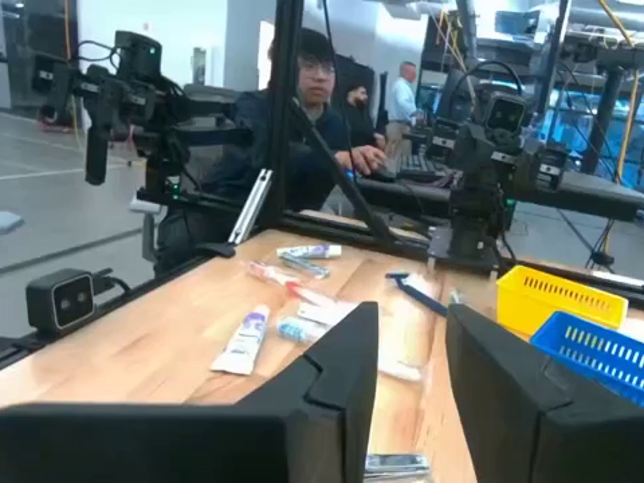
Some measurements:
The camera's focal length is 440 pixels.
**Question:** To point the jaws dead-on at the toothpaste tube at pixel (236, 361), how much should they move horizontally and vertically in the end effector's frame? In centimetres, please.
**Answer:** To center the toothpaste tube at pixel (236, 361) on the tool axis, the gripper moves 14.1 cm left and 18.5 cm down.

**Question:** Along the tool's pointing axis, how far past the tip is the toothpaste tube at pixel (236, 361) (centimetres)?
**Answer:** Roughly 24.0 cm.

